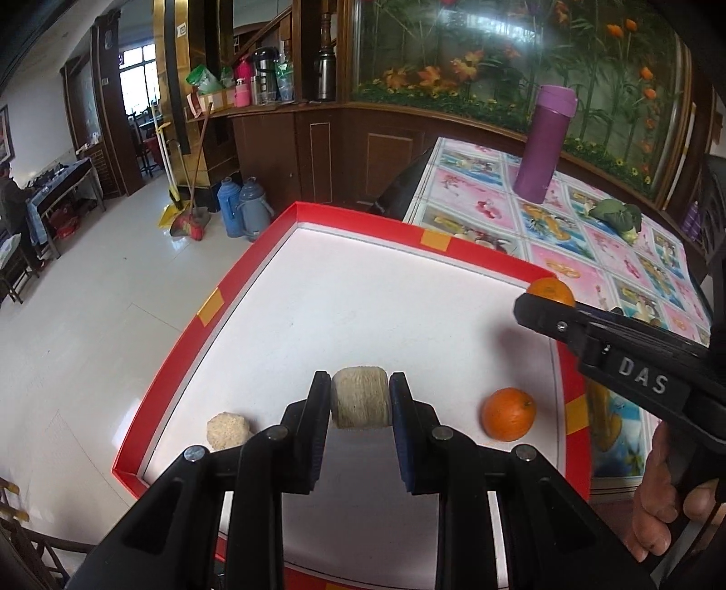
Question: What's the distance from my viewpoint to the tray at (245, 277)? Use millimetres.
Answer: The tray at (245, 277) appears at a camera distance of 198 mm.

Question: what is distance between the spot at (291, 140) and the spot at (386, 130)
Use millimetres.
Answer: The real-world distance between the spot at (291, 140) and the spot at (386, 130) is approximately 467 mm.

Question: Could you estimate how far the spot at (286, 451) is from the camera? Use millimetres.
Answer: Relative to the camera, the spot at (286, 451) sits at a depth of 70 mm.

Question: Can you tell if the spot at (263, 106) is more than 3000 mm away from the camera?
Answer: No.

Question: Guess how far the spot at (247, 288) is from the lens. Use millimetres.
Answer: From the viewpoint of this photo, the spot at (247, 288) is 203 mm away.

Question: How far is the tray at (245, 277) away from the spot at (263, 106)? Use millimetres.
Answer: From the tray at (245, 277) to the spot at (263, 106) it is 1455 mm.

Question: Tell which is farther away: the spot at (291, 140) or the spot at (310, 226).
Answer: When the spot at (291, 140) and the spot at (310, 226) are compared by camera distance, the farther is the spot at (291, 140).

